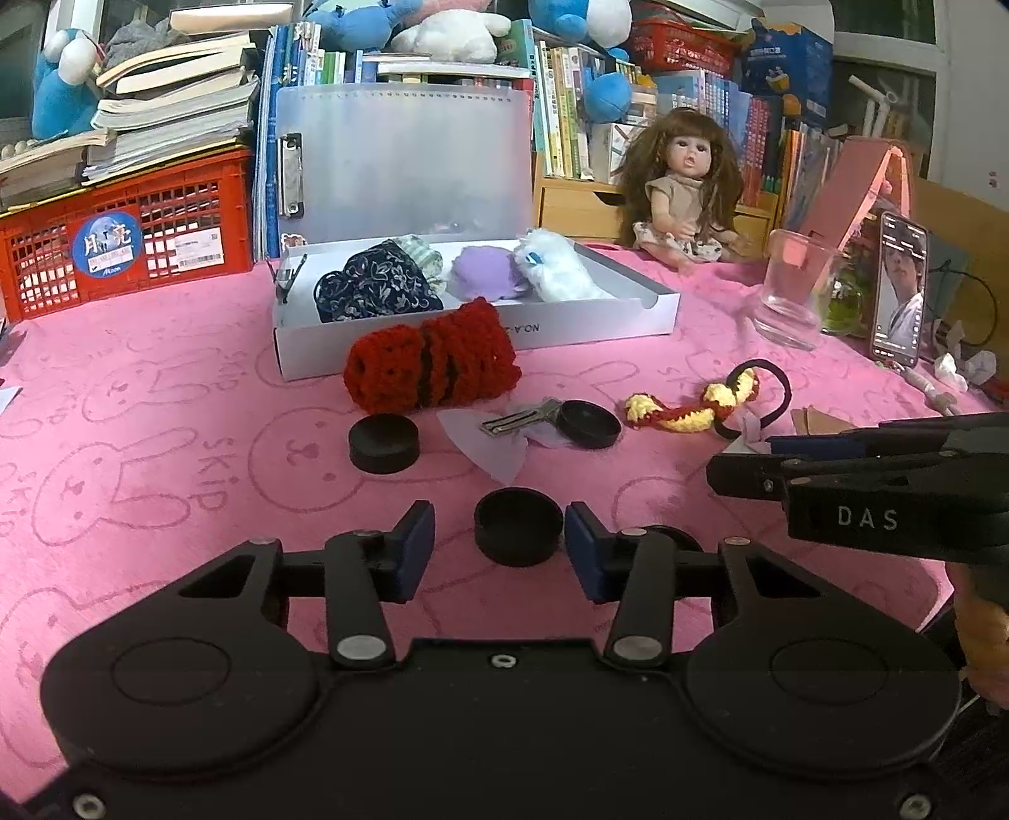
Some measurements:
If objects were handed over in order from the top of the image to the bottom, which of the white fluffy toy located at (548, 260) or the black cap located at (383, 442) would be handed over last?

the black cap

Someone faces the lens and wants the metal clip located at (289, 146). Starting from the white fluffy toy, which way should they reach, their right or left?

right

Measuring in pixels up from the bottom edge of the photo, is the black cap located at (383, 442) at a greater height than the metal clip?

no

If I tell someone to run a cable straight from the camera to one object, which needs more cable, the black cap located at (383, 442) or the metal clip?

the metal clip

If the photo were rotated 180 degrees, which side of the white fluffy toy would the metal clip be on, left or right?

right

Would you be wrong to say the white box located at (309, 348) is in neither the centre nor the right of the picture?

no

